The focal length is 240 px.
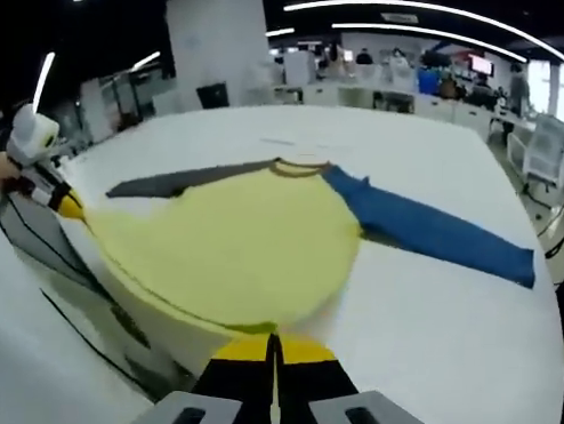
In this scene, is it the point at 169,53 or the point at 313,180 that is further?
the point at 169,53

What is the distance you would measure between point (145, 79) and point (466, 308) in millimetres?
6560

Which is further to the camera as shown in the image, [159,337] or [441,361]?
[159,337]

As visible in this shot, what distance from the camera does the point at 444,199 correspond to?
0.369 metres

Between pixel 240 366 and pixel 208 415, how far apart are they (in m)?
0.032

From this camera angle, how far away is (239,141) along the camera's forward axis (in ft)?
2.440

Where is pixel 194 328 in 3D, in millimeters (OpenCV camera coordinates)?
(-91, 120, 219)

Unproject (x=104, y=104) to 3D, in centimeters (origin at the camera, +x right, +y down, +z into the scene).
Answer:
(-431.8, -275.9, 435.9)

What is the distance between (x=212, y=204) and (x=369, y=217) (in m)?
0.265

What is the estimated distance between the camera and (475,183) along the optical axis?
1.348 ft

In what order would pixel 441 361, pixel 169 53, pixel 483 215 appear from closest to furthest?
pixel 441 361, pixel 483 215, pixel 169 53

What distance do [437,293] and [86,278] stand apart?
50.0 centimetres

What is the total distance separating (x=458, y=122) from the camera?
1.701 meters

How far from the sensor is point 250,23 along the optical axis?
2737 mm

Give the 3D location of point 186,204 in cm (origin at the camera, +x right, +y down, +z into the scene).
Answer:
(-17.9, -1.7, 43.2)

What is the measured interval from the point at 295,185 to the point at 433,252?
0.873 ft

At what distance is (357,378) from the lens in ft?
0.531

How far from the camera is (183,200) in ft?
1.454

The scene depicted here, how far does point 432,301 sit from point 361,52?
22.331ft

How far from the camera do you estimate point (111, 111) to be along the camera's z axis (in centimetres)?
456.0

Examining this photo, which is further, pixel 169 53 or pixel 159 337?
pixel 169 53

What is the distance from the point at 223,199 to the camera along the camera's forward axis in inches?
16.92

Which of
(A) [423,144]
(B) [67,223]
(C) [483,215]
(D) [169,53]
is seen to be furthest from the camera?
(D) [169,53]
